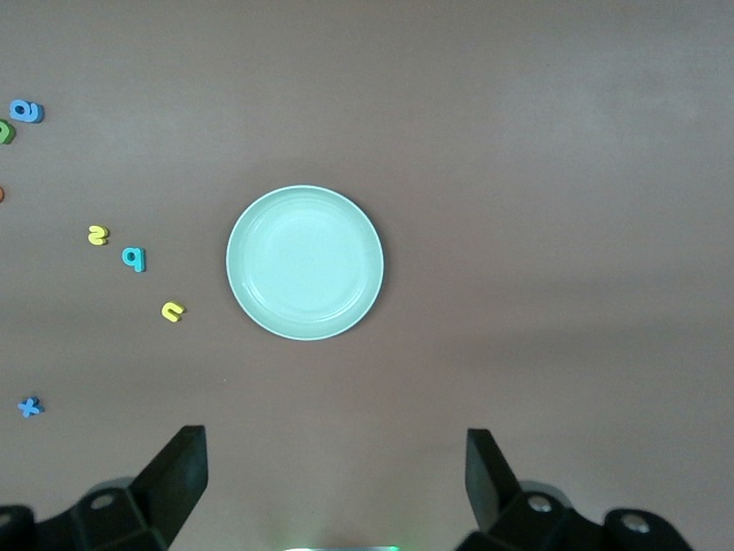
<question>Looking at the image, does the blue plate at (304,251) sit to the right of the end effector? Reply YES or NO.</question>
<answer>NO</answer>
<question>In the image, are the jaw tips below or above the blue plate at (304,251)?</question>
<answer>Below</answer>
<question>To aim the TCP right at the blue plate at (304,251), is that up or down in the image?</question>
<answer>Up</answer>
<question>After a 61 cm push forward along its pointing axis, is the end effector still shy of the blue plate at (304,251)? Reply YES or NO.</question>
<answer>NO</answer>
